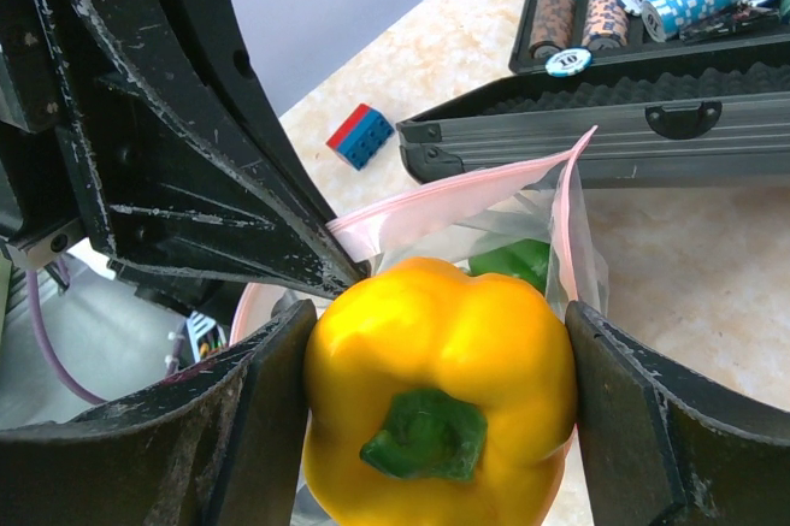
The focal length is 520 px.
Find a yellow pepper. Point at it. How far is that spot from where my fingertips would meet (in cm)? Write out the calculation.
Where the fingertips would meet: at (445, 312), depth ~ 14.9 cm
Yellow pepper: at (438, 370), depth ~ 11.4 cm
Ahead = object depth - fingertip depth = 11.4 - 14.9 = -3.5 cm
Right of the fingertips ~ 0.0 cm
Down from the fingertips ~ 0.8 cm
Straight-line distance = sqrt(ahead**2 + right**2 + down**2) = sqrt((-3.5)**2 + 0.0**2 + 0.8**2) = 3.6 cm
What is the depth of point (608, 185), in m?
0.28
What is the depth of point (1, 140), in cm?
13.8
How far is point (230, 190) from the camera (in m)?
0.16
